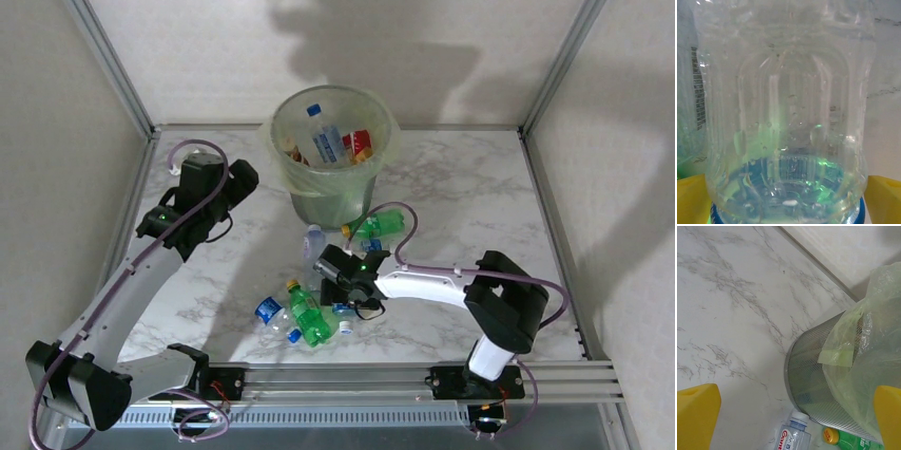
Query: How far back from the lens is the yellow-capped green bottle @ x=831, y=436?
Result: about 34.9 cm
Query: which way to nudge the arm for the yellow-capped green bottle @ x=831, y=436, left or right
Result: right
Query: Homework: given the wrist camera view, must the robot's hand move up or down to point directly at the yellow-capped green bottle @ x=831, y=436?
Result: down
